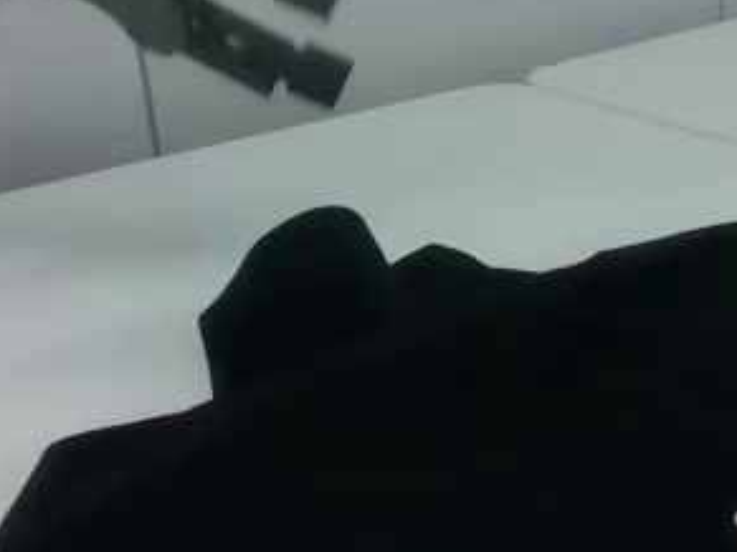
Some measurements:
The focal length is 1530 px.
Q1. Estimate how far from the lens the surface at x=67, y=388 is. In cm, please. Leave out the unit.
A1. 54.8

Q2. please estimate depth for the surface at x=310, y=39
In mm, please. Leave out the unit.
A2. 896

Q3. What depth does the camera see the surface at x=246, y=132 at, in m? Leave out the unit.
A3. 0.890

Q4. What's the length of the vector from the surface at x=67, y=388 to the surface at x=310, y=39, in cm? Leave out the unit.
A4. 39.8

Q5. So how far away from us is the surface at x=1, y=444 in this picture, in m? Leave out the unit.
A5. 0.515

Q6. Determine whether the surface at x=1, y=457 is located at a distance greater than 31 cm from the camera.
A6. Yes.

